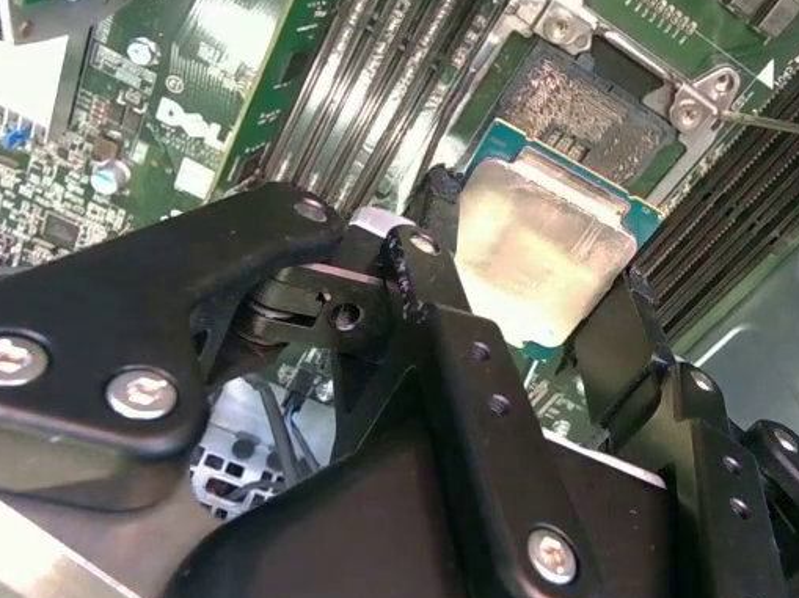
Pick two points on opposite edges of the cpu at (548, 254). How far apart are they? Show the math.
Physical span: about 4.1 cm
Edge pixels: (460, 199), (606, 290)
Apparent span = sqrt((606 - 460)^2 + (290 - 199)^2) = 172 px
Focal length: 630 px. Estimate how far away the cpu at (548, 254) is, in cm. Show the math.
Depth = focal length * physical span / apparent span = 630 * 4.1 / 172 = 15.0 cm
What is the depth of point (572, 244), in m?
0.142
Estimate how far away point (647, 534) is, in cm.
8.1
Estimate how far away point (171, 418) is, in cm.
6.0
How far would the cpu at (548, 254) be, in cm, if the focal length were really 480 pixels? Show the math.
Depth = focal length * physical span / apparent span = 480 * 4.1 / 172 = 11.4 cm
